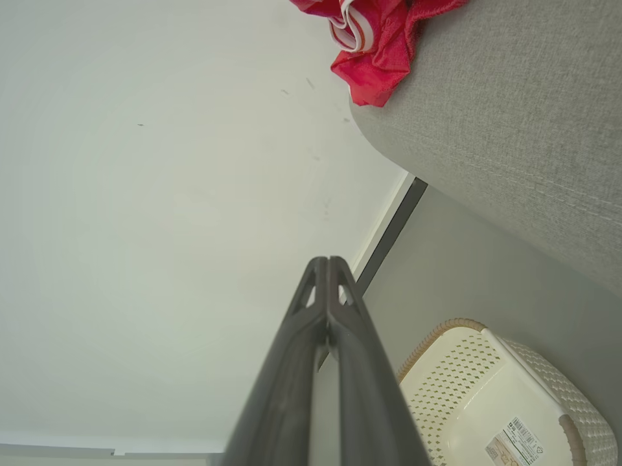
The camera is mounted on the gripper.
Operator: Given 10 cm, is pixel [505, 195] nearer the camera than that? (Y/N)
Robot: N.
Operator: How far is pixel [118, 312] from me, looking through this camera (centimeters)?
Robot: Approx. 73.1 cm.
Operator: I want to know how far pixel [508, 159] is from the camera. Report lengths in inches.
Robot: Approx. 7.3 in.
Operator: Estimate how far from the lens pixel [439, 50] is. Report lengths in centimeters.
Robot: Approx. 24.2 cm.
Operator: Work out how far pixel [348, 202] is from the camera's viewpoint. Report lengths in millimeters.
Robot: Approx. 714 mm.
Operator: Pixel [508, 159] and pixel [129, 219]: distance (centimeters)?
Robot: Approx. 66.3 cm.
